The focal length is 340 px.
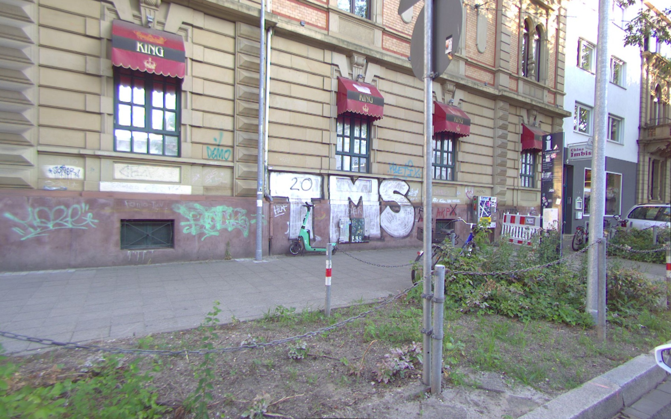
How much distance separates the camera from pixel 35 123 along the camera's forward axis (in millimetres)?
5773

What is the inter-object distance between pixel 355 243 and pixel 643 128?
65.6 feet

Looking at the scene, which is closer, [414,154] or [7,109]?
[7,109]

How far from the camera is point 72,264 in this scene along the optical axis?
19.4ft

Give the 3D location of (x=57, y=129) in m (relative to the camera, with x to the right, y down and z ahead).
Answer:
(-4.80, -1.36, 5.89)

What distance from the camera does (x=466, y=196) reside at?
11682 millimetres

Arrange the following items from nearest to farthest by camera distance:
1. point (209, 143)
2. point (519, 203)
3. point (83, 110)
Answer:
point (83, 110)
point (209, 143)
point (519, 203)

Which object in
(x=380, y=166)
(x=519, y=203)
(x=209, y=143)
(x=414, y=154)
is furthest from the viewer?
(x=519, y=203)

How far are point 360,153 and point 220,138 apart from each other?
372cm

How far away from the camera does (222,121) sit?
7.34 metres

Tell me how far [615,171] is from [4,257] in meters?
23.8

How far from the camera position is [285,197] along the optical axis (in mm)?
8225

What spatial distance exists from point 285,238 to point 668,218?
14319 mm

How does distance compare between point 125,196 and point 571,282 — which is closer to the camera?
point 571,282

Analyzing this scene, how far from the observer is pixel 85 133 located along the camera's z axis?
6.06 metres

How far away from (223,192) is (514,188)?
35.5 ft

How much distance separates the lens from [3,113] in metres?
5.41

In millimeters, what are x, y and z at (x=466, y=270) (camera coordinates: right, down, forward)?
(1840, 796, 4919)

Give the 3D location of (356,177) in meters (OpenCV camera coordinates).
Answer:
(0.51, -0.91, 9.34)

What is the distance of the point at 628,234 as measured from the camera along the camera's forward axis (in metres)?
11.1

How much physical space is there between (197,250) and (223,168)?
1754 millimetres

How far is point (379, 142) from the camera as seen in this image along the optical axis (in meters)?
9.53

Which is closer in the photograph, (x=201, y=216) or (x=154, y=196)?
(x=154, y=196)
